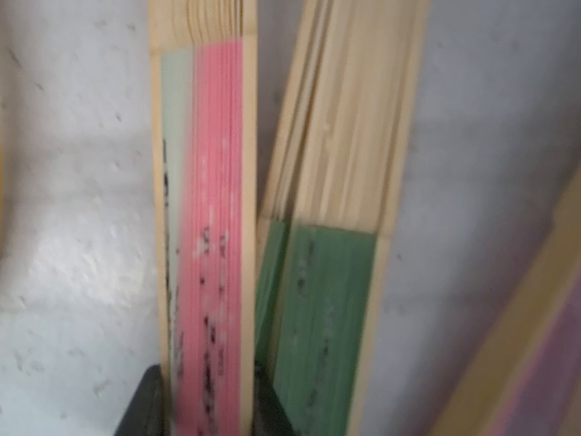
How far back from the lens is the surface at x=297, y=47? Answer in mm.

I'd estimate 78 mm.

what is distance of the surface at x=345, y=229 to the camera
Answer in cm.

Maybe 8.4 cm.

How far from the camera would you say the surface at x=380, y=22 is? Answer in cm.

Around 8.1 cm.

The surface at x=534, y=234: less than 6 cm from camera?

No.

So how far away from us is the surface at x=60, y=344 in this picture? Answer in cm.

The depth is 8.9 cm.

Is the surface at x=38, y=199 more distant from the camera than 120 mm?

No.

